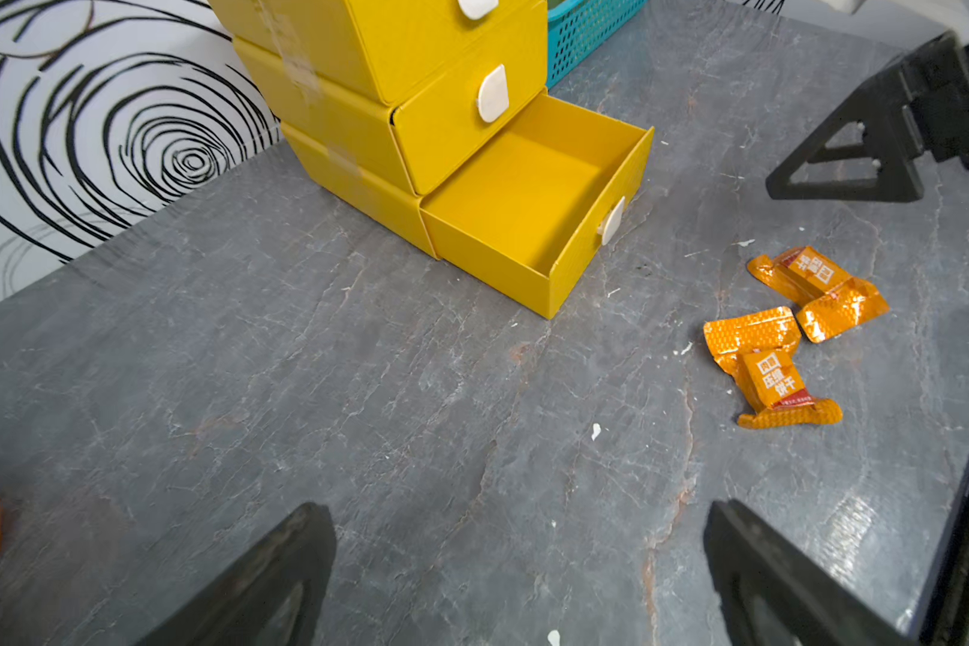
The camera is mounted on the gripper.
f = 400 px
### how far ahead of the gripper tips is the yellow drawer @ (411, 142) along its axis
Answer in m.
0.240 metres.

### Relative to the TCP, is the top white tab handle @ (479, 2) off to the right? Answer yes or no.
No.

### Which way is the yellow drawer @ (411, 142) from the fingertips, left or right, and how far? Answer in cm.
Left: 7.6 centimetres.

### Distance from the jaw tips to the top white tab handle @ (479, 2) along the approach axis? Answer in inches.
10.4 inches.

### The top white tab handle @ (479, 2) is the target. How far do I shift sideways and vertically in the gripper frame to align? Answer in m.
Left: 0.025 metres, then up: 0.128 metres.

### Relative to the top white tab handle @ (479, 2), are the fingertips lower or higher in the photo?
Lower.

